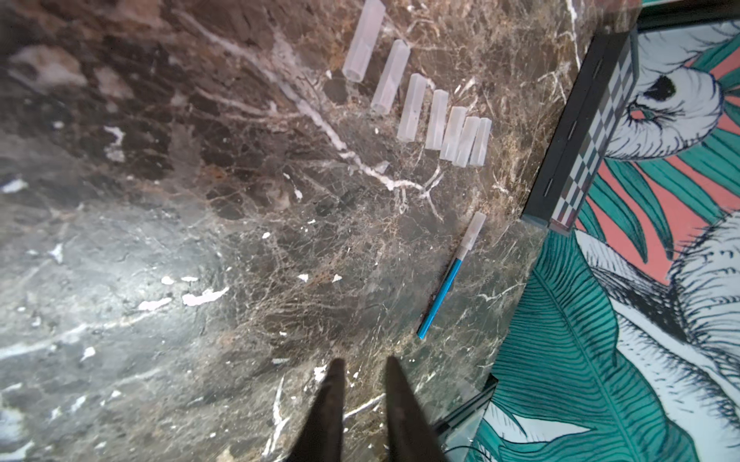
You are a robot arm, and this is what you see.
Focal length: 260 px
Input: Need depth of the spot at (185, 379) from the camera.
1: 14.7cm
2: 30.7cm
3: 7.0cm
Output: 1
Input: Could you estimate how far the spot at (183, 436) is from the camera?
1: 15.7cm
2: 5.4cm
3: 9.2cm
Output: 1
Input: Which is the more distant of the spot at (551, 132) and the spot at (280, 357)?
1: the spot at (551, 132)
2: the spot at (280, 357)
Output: 1
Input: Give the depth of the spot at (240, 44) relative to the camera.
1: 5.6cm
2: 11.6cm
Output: 2
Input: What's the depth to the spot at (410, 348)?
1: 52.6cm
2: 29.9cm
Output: 2
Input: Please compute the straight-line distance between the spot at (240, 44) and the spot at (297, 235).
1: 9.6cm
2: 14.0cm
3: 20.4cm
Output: 1
